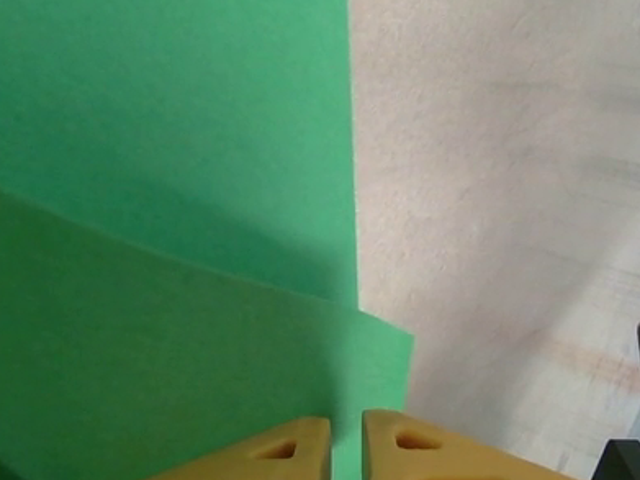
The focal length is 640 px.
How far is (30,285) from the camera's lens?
64 mm

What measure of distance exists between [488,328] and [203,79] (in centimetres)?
13.7

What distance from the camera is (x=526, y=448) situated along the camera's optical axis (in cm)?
26.3

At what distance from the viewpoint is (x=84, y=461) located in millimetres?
73

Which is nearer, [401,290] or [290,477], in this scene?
[290,477]

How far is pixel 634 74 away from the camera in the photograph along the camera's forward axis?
267 millimetres

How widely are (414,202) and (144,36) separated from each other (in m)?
0.077

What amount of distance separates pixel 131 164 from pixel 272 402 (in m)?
0.044

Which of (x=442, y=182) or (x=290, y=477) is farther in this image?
(x=442, y=182)

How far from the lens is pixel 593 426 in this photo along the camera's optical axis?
391 millimetres

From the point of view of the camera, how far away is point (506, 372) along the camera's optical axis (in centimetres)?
21.4

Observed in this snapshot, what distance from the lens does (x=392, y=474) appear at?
7.3cm

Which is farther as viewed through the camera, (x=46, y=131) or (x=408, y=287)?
(x=408, y=287)

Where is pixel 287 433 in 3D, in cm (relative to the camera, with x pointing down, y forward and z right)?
(2.5, 8.4, -0.4)

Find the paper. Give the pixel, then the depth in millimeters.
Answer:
(113, 144), 69 millimeters

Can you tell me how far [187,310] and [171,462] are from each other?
2.0cm

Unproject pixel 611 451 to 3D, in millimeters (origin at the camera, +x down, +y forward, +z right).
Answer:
(58, 177, 81)

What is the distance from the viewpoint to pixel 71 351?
6.9cm
